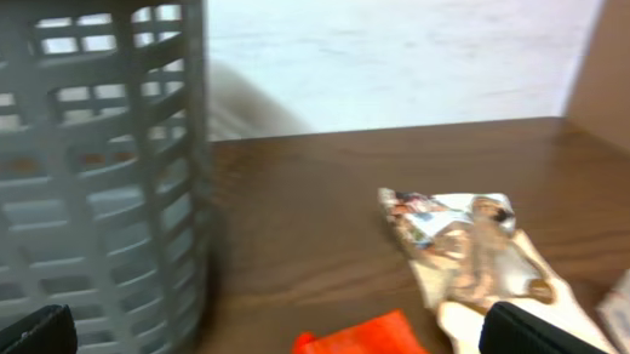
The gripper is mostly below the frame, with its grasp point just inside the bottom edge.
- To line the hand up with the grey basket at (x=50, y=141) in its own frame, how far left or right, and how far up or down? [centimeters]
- Left by 8.5 cm, up by 2.9 cm.
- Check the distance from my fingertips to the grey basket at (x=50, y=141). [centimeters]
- 11.3 cm.
